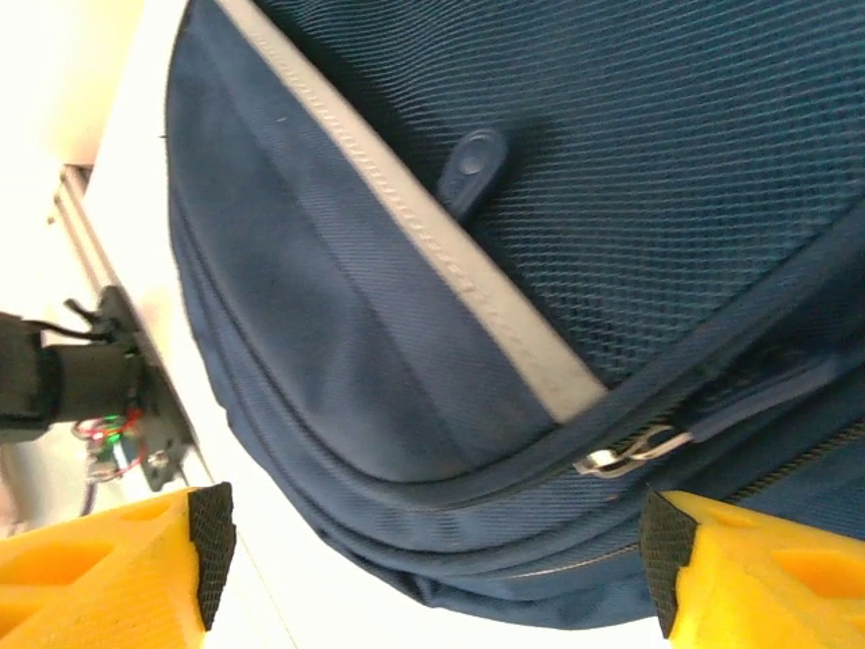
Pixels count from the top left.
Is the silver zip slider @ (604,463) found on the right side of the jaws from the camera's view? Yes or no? yes
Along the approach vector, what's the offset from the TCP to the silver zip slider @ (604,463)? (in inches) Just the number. 0.5
